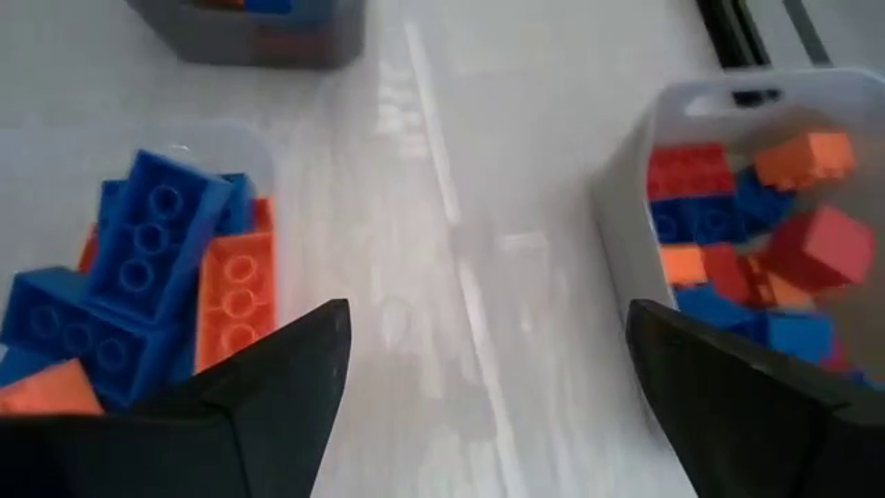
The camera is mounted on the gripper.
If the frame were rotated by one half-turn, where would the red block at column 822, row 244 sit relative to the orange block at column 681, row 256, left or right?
left
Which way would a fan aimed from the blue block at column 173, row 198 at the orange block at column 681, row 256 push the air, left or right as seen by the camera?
right
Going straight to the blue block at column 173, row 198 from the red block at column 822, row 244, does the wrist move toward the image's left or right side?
left
